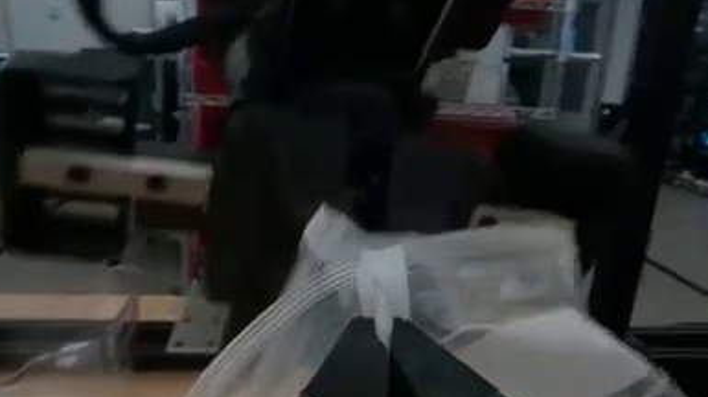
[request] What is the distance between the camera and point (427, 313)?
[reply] ~12.5 cm
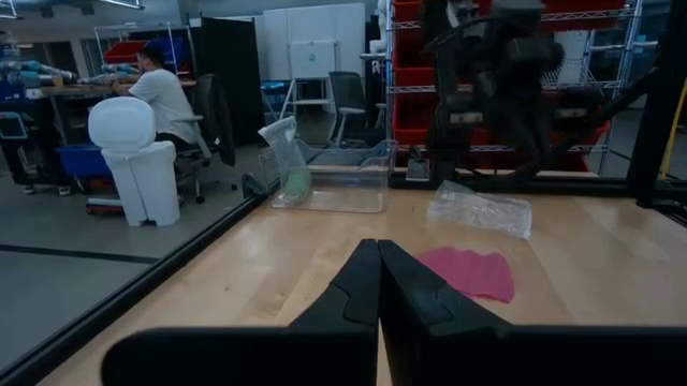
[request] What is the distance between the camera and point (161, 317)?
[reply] ~37.3 cm
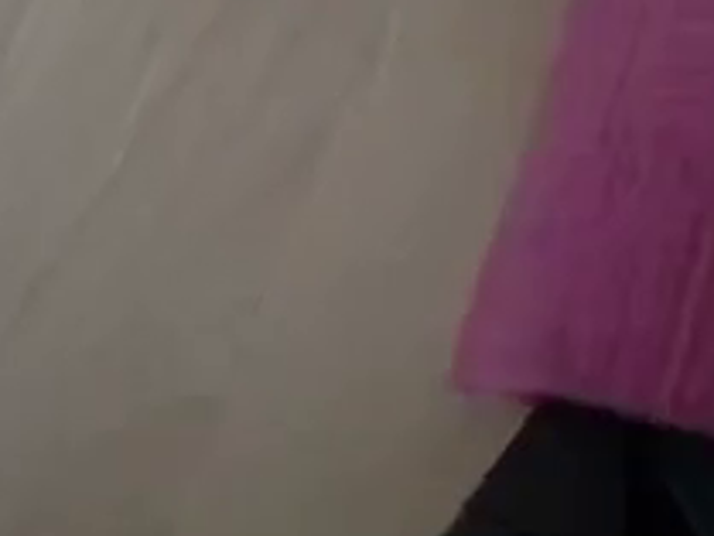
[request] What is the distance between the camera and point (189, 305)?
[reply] ~13.5 cm
